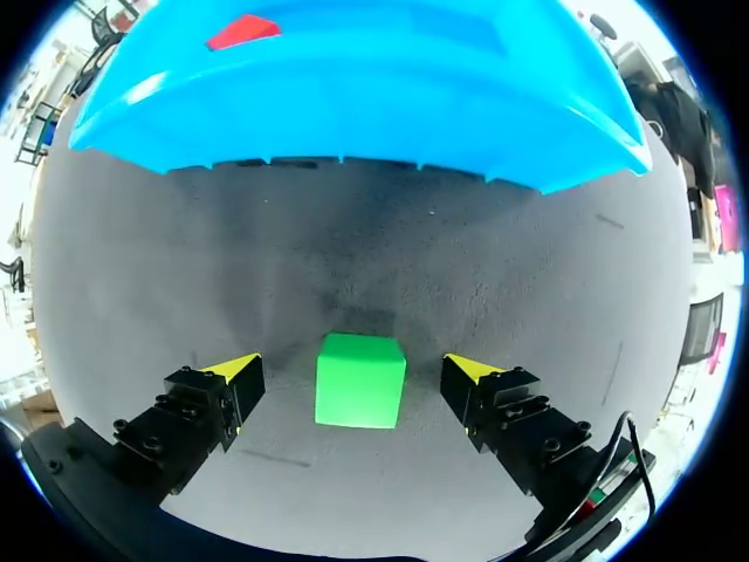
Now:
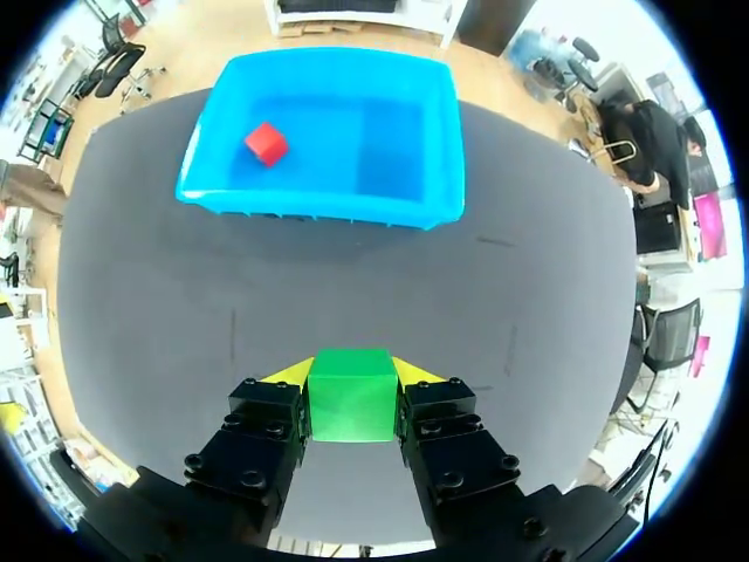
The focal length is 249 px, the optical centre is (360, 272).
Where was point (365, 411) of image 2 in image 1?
moved
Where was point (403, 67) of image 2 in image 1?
out of view
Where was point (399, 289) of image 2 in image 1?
[506, 304]
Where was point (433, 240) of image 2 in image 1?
[552, 214]
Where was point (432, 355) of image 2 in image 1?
hidden
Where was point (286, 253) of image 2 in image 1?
[281, 236]
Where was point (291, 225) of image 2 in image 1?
[293, 178]
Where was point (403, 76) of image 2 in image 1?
out of view
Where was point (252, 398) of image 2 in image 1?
on the gripper
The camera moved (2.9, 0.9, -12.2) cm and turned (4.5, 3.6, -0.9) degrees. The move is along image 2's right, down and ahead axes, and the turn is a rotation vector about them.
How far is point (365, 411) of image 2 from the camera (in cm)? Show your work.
Same point in image 1: it moved, so can't triangulate
Depth: about 8.8 cm
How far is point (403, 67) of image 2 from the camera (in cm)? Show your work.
Same point in image 1: out of view, so can't triangulate
Depth: about 17.7 cm
